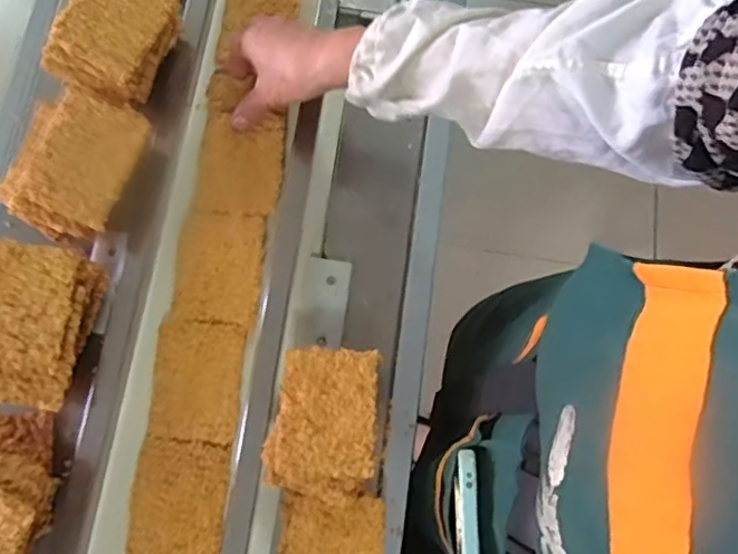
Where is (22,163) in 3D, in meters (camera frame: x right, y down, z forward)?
(-0.257, -0.084, 0.460)

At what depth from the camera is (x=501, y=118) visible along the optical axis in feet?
1.271

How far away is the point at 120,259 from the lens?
533 millimetres

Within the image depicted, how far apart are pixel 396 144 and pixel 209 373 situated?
24.5 centimetres

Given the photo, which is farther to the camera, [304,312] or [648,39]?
[304,312]

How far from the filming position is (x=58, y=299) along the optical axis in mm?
445

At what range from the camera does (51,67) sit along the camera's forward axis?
470 mm

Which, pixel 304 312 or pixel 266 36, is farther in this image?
pixel 304 312

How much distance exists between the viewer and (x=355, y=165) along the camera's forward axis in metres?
0.540

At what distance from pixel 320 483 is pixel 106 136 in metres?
0.294

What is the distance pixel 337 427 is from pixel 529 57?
27.7 centimetres

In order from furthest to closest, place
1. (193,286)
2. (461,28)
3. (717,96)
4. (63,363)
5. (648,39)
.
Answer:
(193,286)
(63,363)
(461,28)
(648,39)
(717,96)

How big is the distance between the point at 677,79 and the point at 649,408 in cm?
17.2

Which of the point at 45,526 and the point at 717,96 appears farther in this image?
the point at 45,526

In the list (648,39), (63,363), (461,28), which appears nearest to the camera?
(648,39)

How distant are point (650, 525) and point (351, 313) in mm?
343

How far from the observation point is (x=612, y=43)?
0.333 metres

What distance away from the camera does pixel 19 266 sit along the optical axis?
17.49 inches

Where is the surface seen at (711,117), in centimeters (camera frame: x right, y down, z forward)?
(15.4, -7.2, 29.5)

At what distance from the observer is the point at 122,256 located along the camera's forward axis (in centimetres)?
53.5

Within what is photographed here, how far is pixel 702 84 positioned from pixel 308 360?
1.001ft

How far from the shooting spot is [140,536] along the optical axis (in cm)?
47.5

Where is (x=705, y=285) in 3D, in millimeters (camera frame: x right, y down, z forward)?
(112, 2, 222)
